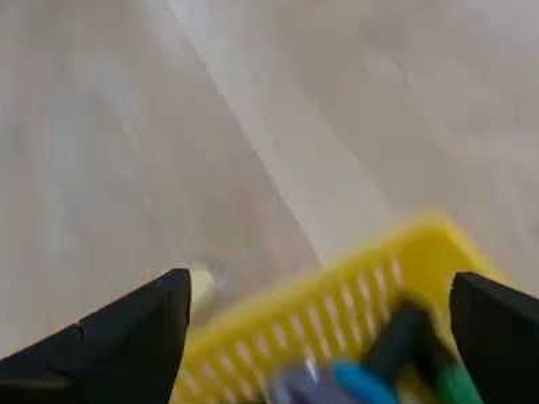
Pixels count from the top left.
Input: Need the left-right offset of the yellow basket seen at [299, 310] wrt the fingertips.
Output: Left by 0.2cm.
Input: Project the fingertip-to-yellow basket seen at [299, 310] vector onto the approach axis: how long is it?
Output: 3.3cm.
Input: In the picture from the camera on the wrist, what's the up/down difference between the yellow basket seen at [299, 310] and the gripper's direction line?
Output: Down by 2.9cm.
